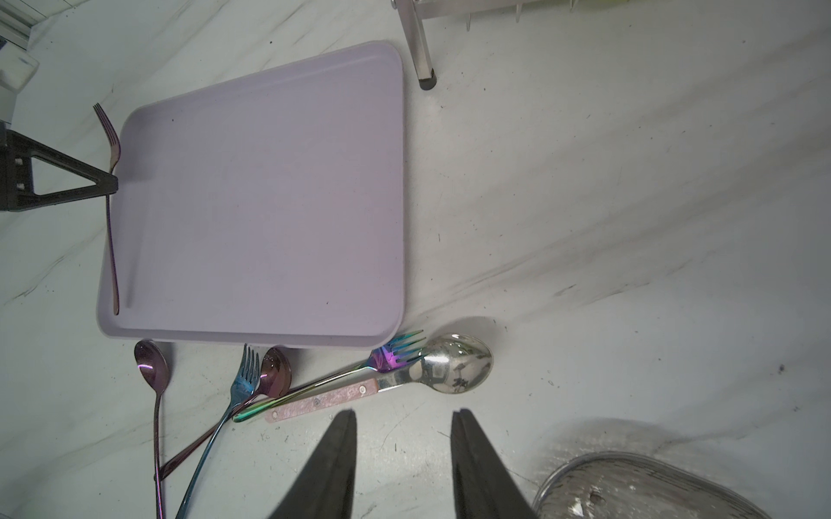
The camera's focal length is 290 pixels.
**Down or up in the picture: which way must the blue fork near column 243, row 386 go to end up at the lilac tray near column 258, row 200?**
Up

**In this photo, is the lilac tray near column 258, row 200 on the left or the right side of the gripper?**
Left

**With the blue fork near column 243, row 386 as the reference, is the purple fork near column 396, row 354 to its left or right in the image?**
Right

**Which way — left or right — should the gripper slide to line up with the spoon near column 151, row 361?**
Left

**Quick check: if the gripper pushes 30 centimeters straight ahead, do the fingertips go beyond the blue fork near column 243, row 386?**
Yes

